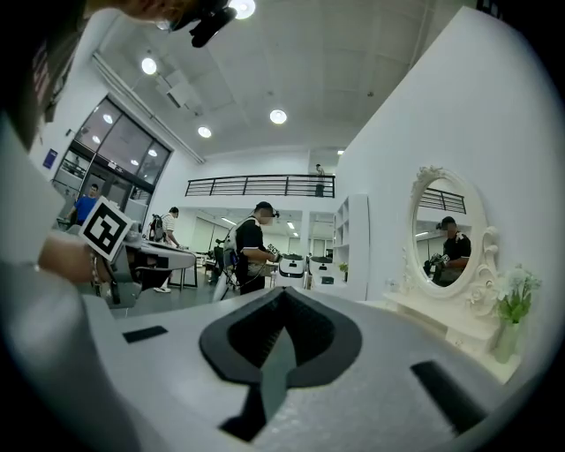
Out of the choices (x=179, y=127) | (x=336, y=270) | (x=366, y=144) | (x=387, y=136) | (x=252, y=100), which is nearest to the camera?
(x=387, y=136)

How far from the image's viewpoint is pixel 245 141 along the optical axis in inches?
192.01

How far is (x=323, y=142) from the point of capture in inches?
179.67

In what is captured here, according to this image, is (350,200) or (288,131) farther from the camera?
(288,131)

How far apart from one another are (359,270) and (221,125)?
6.236 meters

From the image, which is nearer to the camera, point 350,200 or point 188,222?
point 350,200

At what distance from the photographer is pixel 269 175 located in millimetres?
4587

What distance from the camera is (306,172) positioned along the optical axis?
450.9 centimetres

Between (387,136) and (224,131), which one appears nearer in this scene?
(387,136)

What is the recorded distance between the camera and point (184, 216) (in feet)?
17.309

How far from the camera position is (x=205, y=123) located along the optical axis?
4124 mm

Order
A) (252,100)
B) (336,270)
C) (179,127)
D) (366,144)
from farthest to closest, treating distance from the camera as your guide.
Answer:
(179,127)
(252,100)
(336,270)
(366,144)

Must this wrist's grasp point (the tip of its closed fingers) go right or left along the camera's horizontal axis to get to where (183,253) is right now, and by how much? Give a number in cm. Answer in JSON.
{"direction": "left", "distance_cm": 16.5}

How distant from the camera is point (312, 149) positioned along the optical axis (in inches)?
188.28

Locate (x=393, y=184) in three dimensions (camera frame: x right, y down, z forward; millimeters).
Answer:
(966, -330, 946)

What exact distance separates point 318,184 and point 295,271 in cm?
289.8

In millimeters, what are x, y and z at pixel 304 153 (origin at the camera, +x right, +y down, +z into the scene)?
(808, -2666, 4791)

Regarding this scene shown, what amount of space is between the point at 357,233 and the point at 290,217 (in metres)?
3.325

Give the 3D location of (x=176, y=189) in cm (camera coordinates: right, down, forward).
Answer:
(-472.8, -141.9, 482.1)

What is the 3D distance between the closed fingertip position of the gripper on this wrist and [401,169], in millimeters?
1277

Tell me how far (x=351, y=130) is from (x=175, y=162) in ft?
24.063

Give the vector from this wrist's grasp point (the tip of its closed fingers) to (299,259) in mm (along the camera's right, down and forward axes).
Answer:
(383, 815, 2865)

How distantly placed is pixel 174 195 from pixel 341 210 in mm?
6381

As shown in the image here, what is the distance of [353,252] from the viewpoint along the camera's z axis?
1.418 meters

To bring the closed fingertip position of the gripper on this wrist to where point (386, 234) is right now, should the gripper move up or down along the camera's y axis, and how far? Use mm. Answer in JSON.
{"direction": "down", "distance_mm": 67}

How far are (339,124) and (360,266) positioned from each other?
4.874 m

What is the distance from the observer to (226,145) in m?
5.079
